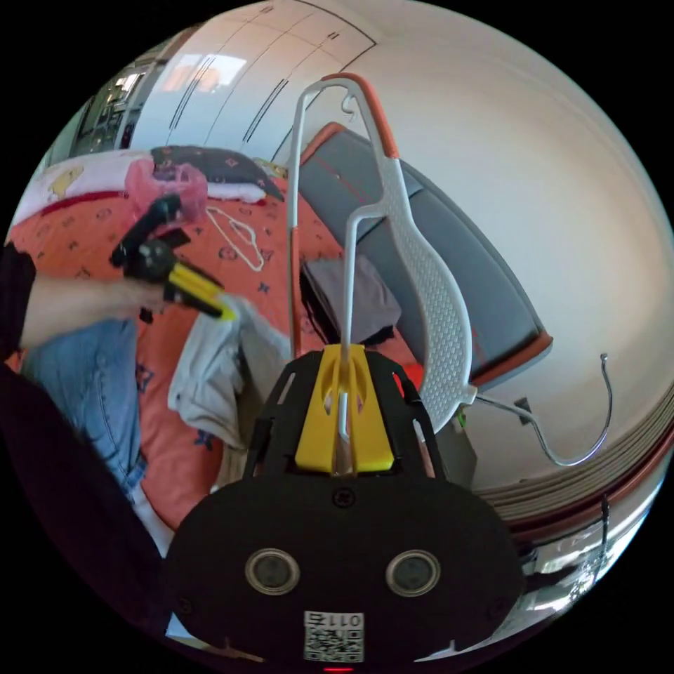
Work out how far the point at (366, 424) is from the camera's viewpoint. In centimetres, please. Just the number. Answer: 7.0
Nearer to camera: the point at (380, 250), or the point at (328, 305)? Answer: point at (328, 305)
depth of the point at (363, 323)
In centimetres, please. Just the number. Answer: 66.4
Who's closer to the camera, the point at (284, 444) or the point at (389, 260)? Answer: point at (284, 444)
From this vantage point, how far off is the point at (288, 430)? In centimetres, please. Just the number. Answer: 6.8
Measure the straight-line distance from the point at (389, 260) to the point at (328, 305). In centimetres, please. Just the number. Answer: 59.4
